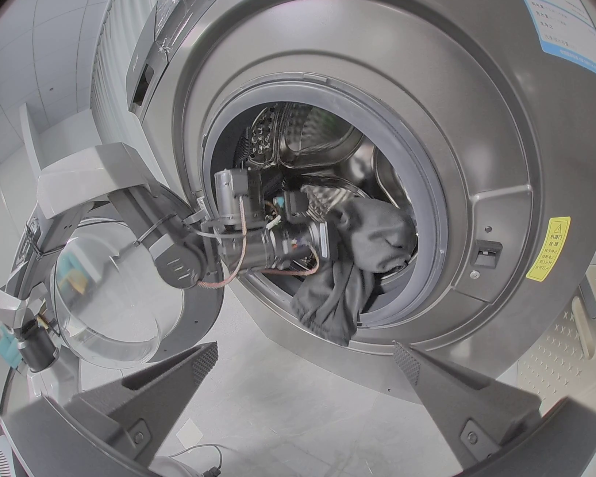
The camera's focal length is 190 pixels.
the depth at the surface at x=243, y=370? Report lengths in mm. Number only. Answer: 544
Please estimate how far the surface at x=243, y=370 lies from the surface at x=429, y=95. Report lengths in mm. Number only. Answer: 751
What's the depth of the surface at x=429, y=95 in this frame? Report lengths in mm. Number only. Answer: 81
Tell me the distance from the camera to the surface at x=436, y=336. Report lengths in mm. Number only. Answer: 174
Which is closer to the camera if you compare the surface at x=180, y=104 and the surface at x=473, y=260? Answer: surface at x=473, y=260
What depth does the camera see the surface at x=189, y=269 at? Report lengths in mm. Number only. Answer: 199
